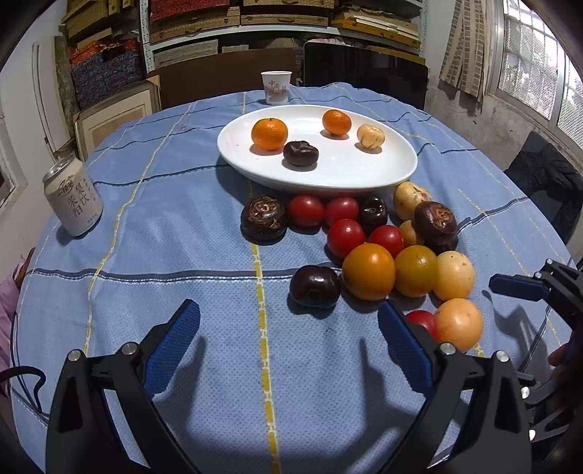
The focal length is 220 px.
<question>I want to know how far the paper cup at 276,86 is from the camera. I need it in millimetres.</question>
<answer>432 mm</answer>
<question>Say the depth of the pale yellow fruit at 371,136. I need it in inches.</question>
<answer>10.6 in</answer>
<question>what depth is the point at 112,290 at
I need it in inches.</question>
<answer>5.8 in</answer>
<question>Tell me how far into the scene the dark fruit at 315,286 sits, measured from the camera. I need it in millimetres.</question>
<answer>136 mm</answer>
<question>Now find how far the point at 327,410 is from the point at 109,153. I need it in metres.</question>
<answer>0.531 m</answer>
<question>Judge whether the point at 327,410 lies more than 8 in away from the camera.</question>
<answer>Nope</answer>
